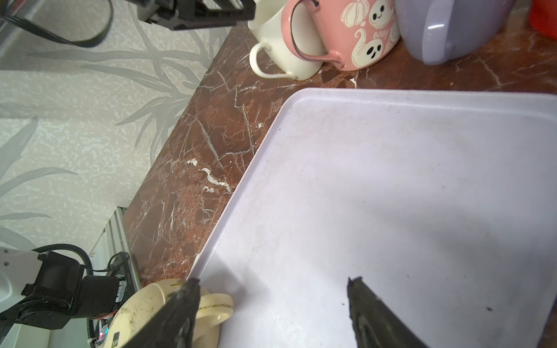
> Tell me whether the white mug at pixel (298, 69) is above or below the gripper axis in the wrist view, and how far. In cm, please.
8.8 up
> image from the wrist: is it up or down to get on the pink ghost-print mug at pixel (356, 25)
up
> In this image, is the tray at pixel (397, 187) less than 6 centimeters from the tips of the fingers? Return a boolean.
false
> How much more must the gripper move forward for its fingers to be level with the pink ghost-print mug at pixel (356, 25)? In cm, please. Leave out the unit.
18.4
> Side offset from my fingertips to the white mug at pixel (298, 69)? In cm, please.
4.4 right
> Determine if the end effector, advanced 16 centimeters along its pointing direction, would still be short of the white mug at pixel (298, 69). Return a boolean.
true
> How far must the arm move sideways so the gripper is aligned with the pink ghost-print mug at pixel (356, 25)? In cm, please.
9.2 right
